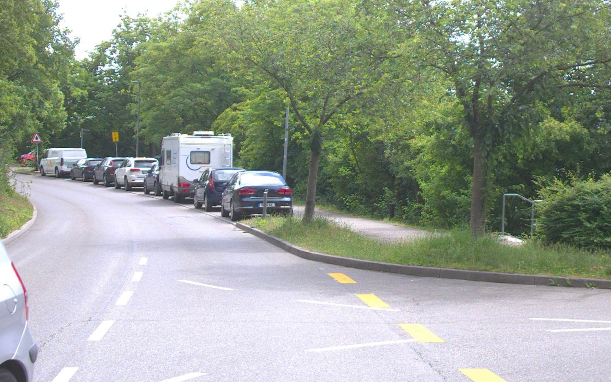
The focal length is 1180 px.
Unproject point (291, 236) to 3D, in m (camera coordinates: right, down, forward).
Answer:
(-0.29, 0.97, 25.07)

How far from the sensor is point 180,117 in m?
73.4

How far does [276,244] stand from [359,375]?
15.6 m

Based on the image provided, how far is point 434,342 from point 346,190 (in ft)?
111

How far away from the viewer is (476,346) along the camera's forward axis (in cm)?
1089

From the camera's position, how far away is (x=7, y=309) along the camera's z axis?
5670 mm

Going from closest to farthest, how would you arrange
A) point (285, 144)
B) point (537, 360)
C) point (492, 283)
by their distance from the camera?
point (537, 360), point (492, 283), point (285, 144)

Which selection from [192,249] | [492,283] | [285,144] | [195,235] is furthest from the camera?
[285,144]

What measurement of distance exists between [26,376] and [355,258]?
13887mm

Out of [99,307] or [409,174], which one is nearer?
[99,307]

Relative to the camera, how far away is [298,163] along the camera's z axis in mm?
52767

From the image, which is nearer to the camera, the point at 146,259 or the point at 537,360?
the point at 537,360

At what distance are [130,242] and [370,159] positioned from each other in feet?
53.3

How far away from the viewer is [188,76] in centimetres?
7285

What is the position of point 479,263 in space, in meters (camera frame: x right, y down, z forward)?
(2.64, 1.09, 17.96)

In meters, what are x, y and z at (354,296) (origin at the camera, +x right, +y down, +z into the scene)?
(0.64, 1.37, 15.49)

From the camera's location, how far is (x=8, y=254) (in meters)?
6.07

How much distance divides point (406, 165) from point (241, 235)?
28.6 feet

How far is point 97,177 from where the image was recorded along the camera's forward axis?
73.4 m

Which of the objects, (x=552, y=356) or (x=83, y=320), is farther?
(x=83, y=320)

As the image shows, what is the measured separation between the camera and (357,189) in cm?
4491

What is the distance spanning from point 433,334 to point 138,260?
31.4 ft

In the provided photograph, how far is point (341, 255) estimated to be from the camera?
2021 centimetres
